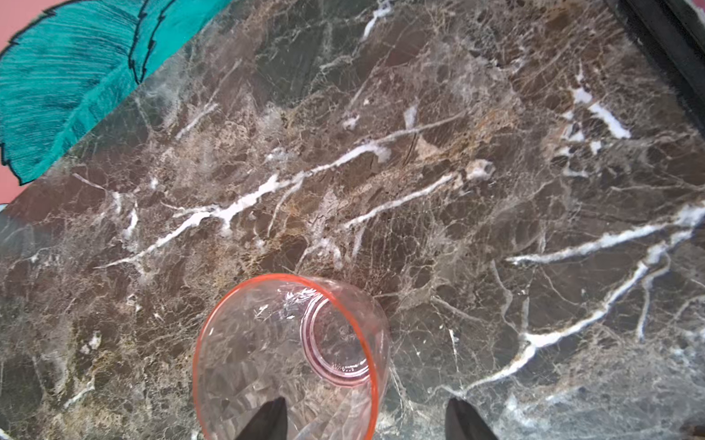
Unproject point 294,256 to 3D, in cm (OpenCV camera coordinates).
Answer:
(-4.2, 2.6, 22.0)

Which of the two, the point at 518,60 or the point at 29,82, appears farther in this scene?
the point at 29,82

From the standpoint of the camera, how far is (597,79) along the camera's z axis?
0.175 m

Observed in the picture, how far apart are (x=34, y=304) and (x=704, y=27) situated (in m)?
0.580

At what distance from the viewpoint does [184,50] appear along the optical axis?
26.9cm

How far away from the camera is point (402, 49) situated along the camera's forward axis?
0.212 m

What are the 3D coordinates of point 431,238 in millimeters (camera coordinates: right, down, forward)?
(51, 12, 193)

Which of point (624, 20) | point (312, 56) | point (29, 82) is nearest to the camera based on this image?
point (624, 20)

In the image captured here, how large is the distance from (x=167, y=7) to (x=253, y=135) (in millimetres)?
122

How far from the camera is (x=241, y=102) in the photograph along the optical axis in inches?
9.72

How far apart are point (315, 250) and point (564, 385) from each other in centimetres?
17.2

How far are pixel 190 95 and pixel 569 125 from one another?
280mm

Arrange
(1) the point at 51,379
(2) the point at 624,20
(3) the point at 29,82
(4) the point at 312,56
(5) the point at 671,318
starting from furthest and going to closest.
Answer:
1. (1) the point at 51,379
2. (3) the point at 29,82
3. (4) the point at 312,56
4. (2) the point at 624,20
5. (5) the point at 671,318

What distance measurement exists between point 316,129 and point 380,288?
116mm

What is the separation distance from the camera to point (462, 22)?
0.662 feet

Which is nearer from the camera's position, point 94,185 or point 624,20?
point 624,20

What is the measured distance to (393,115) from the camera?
209mm

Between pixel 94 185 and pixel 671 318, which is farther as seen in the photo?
pixel 94 185

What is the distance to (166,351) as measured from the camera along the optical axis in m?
0.245

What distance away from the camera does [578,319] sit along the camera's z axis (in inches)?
6.42

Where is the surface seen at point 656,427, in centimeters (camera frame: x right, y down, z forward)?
(16.3, 10.3, 14.7)

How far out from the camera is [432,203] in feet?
0.639

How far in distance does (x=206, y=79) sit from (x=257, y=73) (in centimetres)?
4.7
